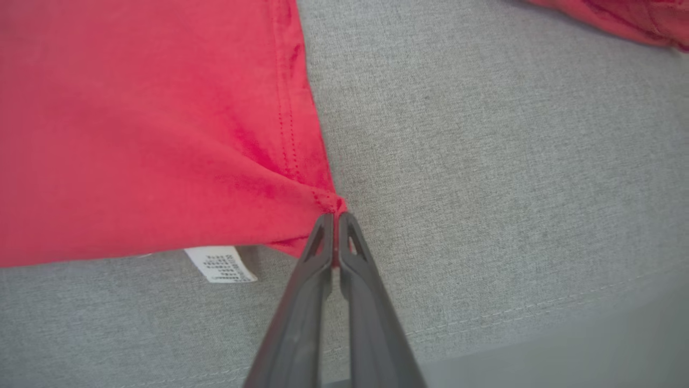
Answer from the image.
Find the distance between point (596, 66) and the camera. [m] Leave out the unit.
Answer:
0.153
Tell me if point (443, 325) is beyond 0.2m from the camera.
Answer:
Nope.
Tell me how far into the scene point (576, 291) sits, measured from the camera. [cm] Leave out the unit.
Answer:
13.4
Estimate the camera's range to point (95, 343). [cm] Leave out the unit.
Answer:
12.8
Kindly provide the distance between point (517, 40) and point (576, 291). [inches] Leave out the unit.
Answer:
5.8
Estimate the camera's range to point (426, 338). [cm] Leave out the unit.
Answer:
13.1
